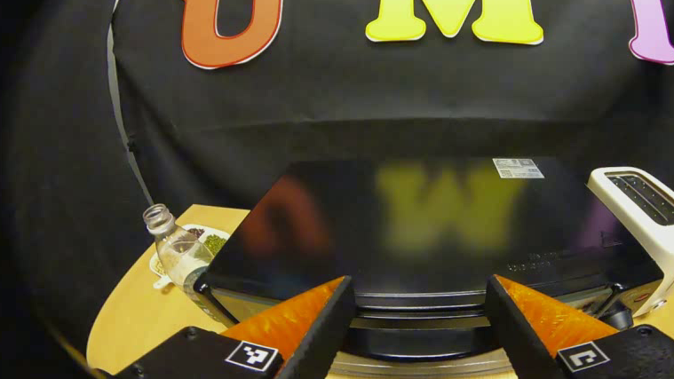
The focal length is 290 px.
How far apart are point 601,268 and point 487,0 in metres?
0.54

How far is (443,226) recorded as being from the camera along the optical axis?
6.97 inches

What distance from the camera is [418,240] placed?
0.559ft

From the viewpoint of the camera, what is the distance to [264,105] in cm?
57.1

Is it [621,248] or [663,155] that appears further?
[663,155]

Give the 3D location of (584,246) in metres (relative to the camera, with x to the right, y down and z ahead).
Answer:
(0.150, 0.045, 0.124)

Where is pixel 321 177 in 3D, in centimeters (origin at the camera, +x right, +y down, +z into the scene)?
(-1.5, -1.2, 26.7)

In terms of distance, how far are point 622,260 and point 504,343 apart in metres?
0.10

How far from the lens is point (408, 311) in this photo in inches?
5.08

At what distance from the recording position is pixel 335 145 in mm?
585

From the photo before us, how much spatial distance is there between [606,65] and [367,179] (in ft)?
1.80

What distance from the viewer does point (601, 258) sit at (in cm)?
11.0

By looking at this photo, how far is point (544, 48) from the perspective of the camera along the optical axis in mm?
363

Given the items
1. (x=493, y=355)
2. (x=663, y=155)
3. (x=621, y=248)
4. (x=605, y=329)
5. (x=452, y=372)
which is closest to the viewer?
(x=605, y=329)

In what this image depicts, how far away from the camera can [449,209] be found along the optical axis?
7.57 inches

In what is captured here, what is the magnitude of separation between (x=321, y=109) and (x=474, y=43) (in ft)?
1.10

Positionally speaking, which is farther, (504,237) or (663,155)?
(663,155)

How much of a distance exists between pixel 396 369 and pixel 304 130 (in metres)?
0.51

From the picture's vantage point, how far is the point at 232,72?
0.54 metres

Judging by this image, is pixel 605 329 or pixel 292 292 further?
pixel 292 292

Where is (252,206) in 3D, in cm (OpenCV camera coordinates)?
(-22.1, 5.0, 71.3)

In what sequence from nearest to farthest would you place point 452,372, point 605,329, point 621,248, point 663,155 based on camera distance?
point 605,329 < point 621,248 < point 452,372 < point 663,155

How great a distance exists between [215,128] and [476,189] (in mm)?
597
